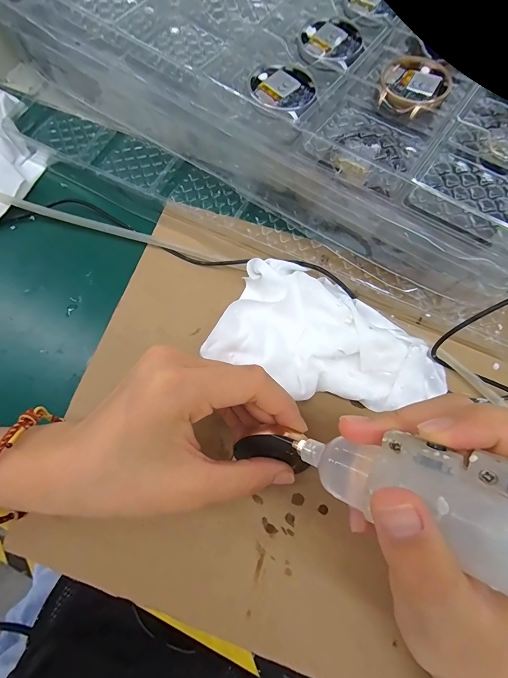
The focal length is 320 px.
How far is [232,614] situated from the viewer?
0.609 feet

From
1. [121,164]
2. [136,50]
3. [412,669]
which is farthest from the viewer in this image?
[121,164]

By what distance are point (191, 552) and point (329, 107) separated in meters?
0.29

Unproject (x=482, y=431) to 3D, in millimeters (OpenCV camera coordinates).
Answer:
(75, 30, 106)

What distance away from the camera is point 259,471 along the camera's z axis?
16.1 centimetres

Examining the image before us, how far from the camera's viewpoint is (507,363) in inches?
8.77

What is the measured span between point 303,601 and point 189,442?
12.4 cm

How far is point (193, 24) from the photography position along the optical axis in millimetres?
234

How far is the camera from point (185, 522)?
198 mm

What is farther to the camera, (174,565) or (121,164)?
(121,164)

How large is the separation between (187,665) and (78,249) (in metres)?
0.34

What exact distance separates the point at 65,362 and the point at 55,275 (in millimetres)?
71

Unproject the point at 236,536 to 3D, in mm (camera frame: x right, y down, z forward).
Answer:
(-11, 119, 196)

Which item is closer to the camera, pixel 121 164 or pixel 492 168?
pixel 492 168

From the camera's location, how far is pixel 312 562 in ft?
0.63

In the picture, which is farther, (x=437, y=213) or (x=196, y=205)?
(x=196, y=205)

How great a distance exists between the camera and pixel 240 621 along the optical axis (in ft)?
0.60

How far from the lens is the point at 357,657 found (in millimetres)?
179

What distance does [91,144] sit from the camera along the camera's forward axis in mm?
285

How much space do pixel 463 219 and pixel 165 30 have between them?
0.784 ft

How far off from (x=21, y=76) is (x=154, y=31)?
17.3 cm

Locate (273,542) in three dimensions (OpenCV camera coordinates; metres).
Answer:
(0.012, 0.122, 0.195)

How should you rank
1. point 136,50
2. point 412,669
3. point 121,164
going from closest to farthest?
point 412,669 → point 136,50 → point 121,164
